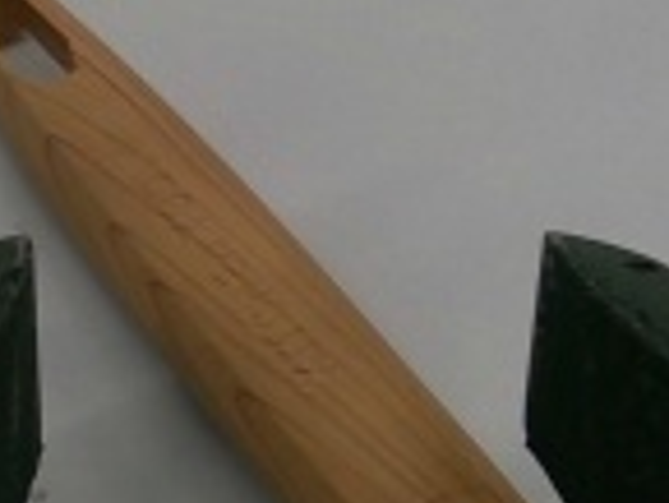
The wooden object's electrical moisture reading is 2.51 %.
Q: Work out how far the spot at x=505, y=145 is from the camera's viewpoint. Measure in centimetres. A rough figure will do. Say it as you would aloud.
A: seventeen centimetres
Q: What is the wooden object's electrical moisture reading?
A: The wooden object's electrical moisture reading is 2.51 %.
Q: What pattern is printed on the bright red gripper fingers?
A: The gripper fingers are not bright red; they are a dark, blackish green with no clear printed pattern.
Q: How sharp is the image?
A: Blurry and low resolution
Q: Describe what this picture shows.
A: A brown wooden handle with a hole near one end lies diagonally on a plain pale grey surface, with dark gripper fingers at the left and right edges.
